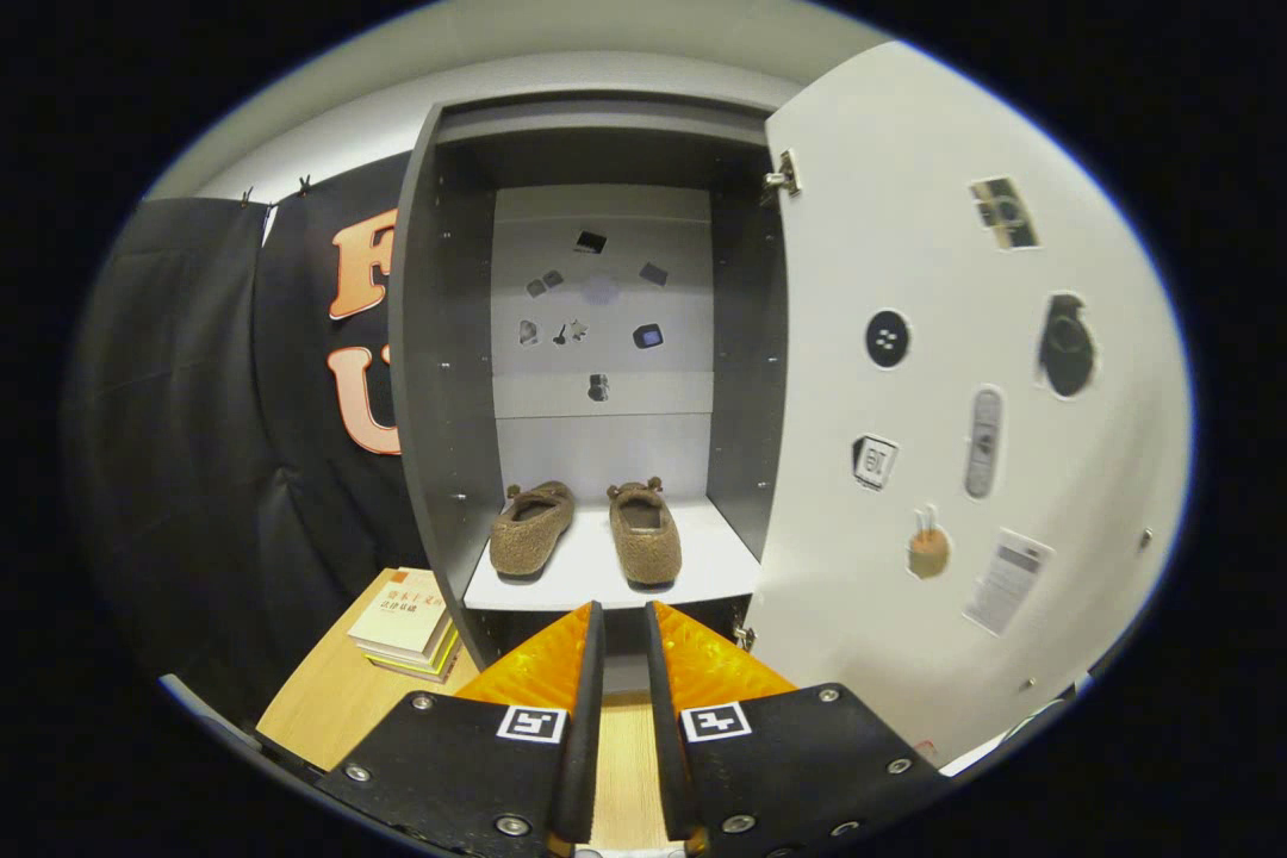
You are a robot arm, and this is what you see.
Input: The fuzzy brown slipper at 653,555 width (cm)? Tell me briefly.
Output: roughly 7.0 cm
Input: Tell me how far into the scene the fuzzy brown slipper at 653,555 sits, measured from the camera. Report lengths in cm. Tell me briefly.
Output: 38.2 cm or so.
